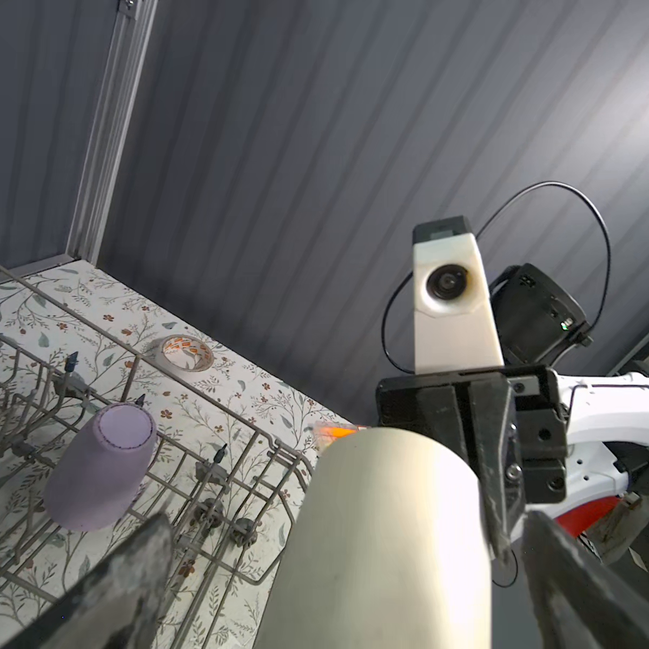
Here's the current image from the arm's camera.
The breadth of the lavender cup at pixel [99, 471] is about 7.1 centimeters.
